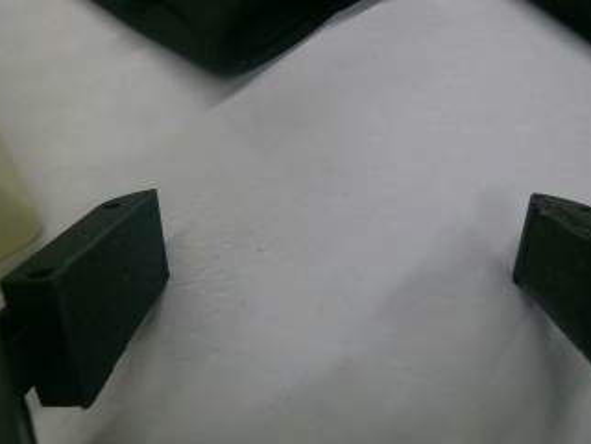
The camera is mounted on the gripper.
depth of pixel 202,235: 104 mm.
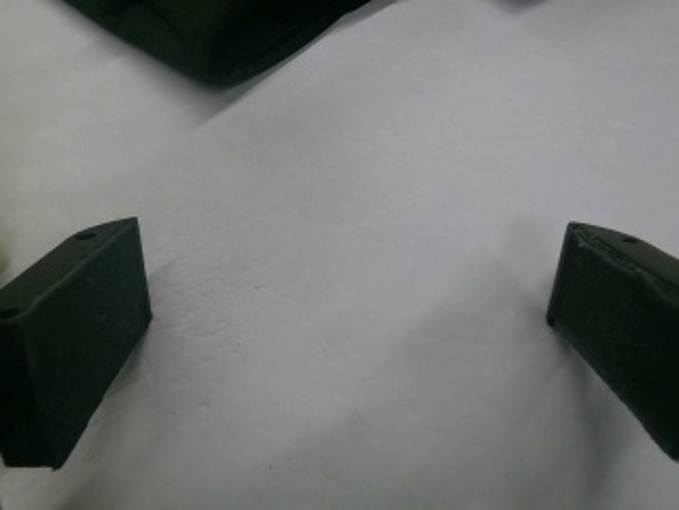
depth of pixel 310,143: 119 mm.
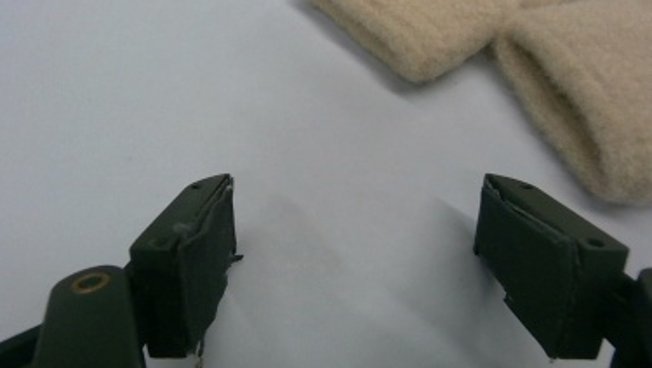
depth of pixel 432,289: 101 mm.
